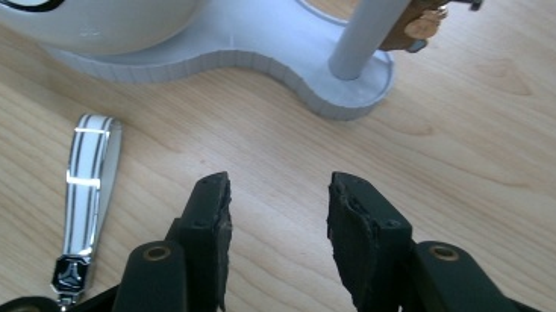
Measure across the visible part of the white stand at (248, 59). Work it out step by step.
True span ≈ 19.4 cm
Endpoints: (59, 59), (391, 59)
Apparent span = 391 - 59 = 332 px
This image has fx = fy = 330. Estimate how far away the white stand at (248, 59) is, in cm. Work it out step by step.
Distance = focal length * true span / apparent span = 330 * 19.4 / 332 = 19.3 cm
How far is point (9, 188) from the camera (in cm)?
17.3
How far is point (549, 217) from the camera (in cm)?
19.2
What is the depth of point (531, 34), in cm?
22.4
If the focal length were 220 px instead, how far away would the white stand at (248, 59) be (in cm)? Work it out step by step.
Distance = focal length * true span / apparent span = 220 * 19.4 / 332 = 12.9 cm
